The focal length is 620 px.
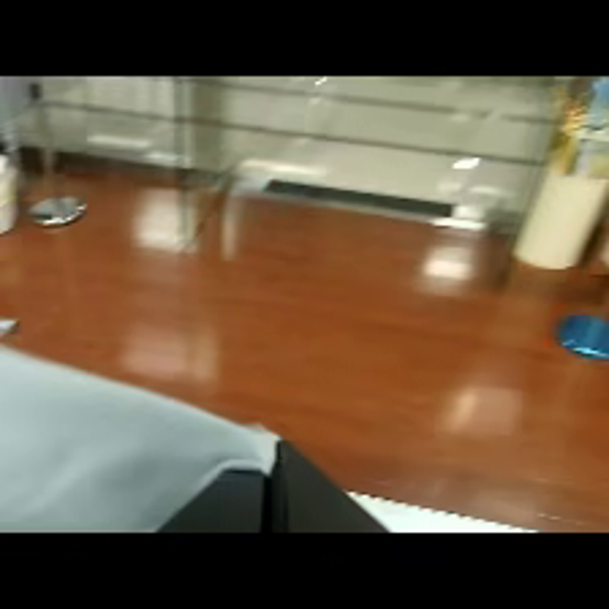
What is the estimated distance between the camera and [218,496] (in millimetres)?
149

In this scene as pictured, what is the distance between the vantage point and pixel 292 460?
0.176 m
